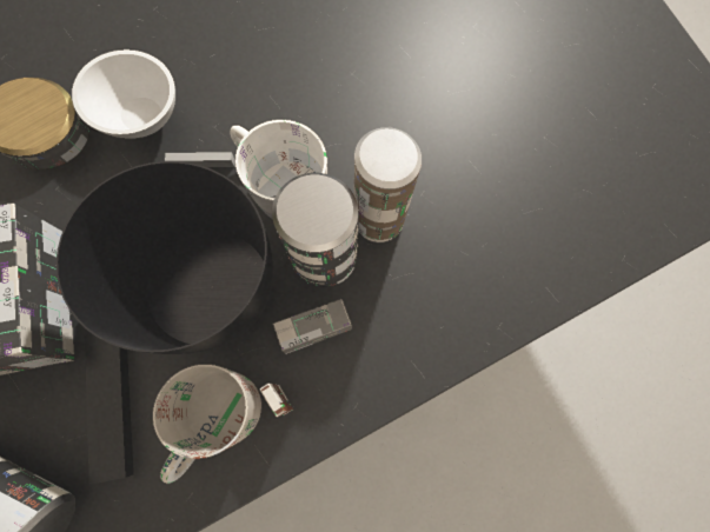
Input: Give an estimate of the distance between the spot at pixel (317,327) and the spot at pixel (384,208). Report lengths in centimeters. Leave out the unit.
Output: 12.6
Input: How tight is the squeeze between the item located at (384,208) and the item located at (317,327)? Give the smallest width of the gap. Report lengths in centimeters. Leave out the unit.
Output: 7.2
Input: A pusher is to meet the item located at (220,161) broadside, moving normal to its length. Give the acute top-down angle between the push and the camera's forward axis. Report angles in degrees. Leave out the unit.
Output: 3
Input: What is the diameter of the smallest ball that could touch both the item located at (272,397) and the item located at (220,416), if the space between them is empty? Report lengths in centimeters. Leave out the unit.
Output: 0.9
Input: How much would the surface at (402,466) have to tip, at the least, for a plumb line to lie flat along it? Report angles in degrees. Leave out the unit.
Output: 90
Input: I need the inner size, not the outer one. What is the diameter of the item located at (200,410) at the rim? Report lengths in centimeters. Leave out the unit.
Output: 6.8
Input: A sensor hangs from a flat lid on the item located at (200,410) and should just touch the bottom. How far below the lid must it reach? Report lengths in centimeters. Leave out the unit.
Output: 6.6
